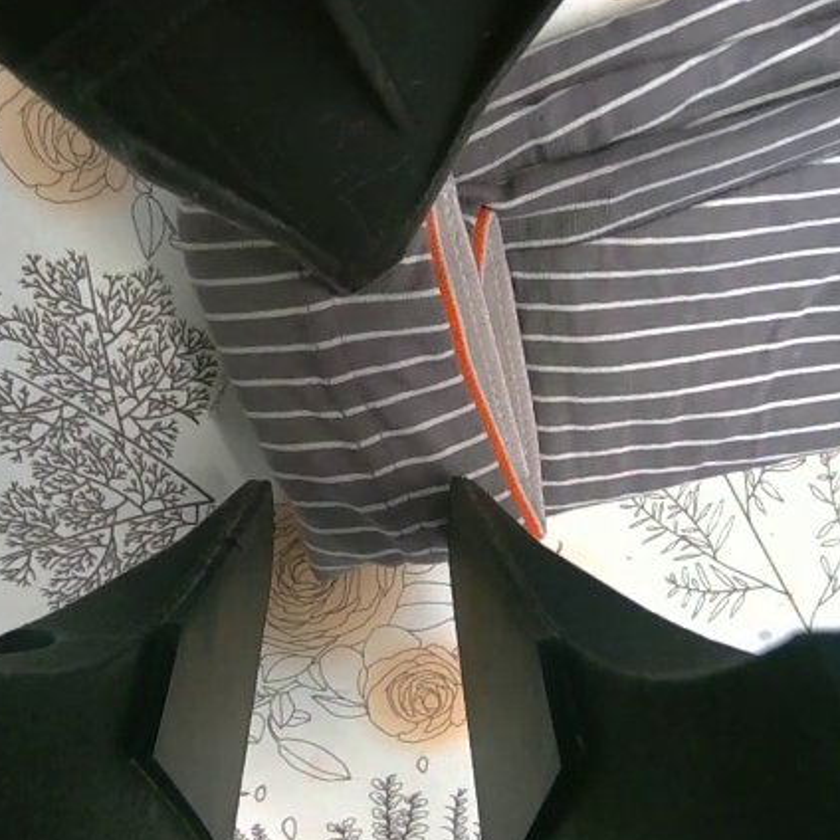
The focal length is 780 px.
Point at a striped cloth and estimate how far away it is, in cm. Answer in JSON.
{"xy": [737, 181], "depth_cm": 16.3}
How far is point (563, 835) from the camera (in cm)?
7.0
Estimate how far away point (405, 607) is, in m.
0.18
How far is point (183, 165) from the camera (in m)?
0.08
